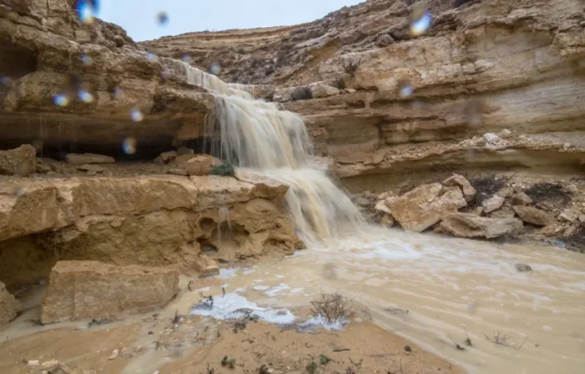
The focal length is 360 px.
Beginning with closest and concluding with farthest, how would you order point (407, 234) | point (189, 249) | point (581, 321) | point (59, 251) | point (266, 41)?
point (581, 321)
point (59, 251)
point (189, 249)
point (407, 234)
point (266, 41)

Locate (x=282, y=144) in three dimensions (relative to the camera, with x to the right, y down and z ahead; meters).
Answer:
(-0.24, -1.01, 8.59)

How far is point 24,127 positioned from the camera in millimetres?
5555

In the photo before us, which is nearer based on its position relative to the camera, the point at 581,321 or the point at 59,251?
the point at 581,321

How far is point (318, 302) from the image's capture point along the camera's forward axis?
3354 millimetres

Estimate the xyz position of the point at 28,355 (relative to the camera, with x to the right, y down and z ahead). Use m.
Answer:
(-2.06, 1.31, 2.80)

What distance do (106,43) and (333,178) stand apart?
575 centimetres

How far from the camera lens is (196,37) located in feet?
75.1

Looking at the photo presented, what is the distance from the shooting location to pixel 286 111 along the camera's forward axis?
9.57 meters

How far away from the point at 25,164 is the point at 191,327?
139 inches

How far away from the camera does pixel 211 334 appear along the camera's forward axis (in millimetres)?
3033

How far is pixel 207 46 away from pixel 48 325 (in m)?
19.6

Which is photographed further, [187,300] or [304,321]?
[187,300]

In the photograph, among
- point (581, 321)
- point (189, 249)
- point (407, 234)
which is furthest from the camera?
point (407, 234)

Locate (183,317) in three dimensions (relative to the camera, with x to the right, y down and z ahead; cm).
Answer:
(-104, 124, 341)

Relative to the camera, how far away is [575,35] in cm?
703

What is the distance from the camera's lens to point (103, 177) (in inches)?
209

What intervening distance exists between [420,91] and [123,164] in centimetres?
710

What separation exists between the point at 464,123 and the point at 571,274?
16.1 feet

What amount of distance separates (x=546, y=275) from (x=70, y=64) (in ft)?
23.1

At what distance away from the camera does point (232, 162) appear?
7719 mm

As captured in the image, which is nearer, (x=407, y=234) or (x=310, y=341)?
(x=310, y=341)

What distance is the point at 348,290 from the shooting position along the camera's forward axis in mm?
4145
